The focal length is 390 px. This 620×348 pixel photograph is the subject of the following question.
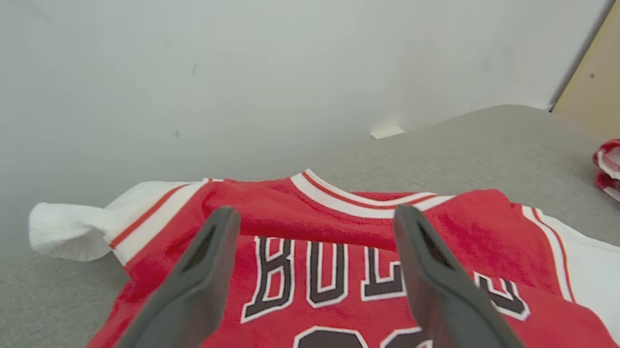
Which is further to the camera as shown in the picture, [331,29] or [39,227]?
[331,29]

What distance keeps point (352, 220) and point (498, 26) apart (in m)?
0.813

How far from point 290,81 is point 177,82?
180 millimetres

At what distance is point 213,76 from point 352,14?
246 millimetres

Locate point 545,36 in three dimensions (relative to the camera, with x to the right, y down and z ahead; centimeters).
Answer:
(62.3, -36.5, 103.0)

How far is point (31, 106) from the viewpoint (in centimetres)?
41.7

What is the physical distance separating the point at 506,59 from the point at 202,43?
0.797 m

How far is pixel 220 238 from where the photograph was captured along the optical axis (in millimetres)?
92

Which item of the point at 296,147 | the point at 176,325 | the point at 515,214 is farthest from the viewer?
the point at 296,147

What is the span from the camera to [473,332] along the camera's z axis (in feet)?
0.217

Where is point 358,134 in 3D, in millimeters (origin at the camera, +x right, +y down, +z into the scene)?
(98, -78, 783)

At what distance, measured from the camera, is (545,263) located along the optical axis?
10.23 inches

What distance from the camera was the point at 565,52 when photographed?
116.0 cm

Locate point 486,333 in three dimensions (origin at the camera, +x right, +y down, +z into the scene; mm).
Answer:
(30, 27, 65)

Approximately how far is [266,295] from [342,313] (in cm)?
4.4

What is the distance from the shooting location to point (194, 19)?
477 mm

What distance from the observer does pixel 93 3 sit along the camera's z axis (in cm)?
40.5

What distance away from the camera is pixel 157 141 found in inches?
20.83

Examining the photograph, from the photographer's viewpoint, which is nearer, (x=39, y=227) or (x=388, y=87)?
(x=39, y=227)

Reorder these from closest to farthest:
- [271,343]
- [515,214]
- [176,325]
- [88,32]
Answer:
[176,325], [271,343], [515,214], [88,32]

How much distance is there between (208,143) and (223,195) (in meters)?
0.352

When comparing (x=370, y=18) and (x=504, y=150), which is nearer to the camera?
(x=504, y=150)

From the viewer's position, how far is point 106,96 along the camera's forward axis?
0.460 m
